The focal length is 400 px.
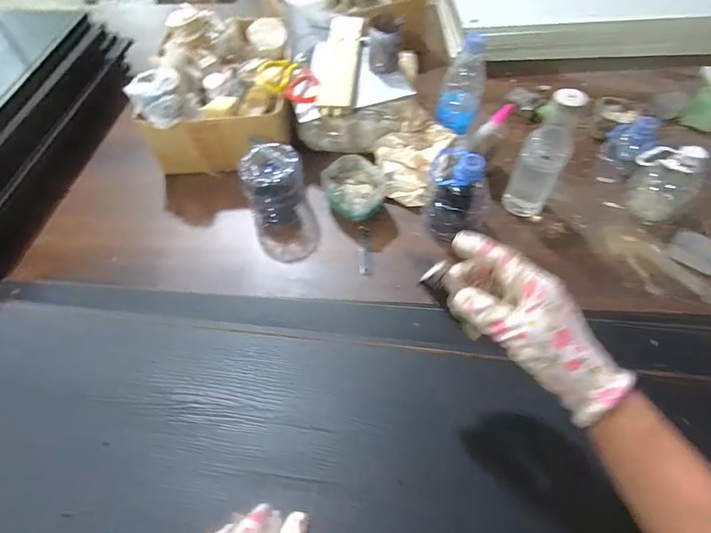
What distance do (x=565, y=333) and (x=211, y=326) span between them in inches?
16.11

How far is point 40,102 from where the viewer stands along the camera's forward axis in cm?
70.3

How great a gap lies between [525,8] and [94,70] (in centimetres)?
99.0

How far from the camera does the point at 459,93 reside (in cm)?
68.6

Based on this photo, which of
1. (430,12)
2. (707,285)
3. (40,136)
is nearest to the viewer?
(707,285)

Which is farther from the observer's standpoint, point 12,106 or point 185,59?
point 185,59

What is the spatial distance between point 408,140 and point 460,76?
128mm

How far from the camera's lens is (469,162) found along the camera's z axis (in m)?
0.569

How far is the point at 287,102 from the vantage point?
697 mm

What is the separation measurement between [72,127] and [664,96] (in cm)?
114.8

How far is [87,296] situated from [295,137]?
0.436 m

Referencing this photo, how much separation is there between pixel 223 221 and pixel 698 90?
935 mm

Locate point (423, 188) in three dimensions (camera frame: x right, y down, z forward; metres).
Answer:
(0.115, -0.133, 0.683)

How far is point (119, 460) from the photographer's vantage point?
480mm

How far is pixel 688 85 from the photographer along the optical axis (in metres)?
0.798

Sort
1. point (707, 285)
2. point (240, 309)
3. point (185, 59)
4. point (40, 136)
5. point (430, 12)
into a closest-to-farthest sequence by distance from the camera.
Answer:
1. point (240, 309)
2. point (707, 285)
3. point (40, 136)
4. point (185, 59)
5. point (430, 12)

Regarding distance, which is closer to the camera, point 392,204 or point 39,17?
point 392,204

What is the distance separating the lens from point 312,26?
78.2cm

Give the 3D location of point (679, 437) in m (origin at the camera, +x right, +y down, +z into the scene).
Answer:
(0.220, 0.116, 0.272)

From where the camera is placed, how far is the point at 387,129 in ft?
2.326

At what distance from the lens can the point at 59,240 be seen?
2.225ft

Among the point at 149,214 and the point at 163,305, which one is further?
the point at 149,214

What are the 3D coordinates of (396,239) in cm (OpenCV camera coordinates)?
(6.8, -4.5, 66.5)
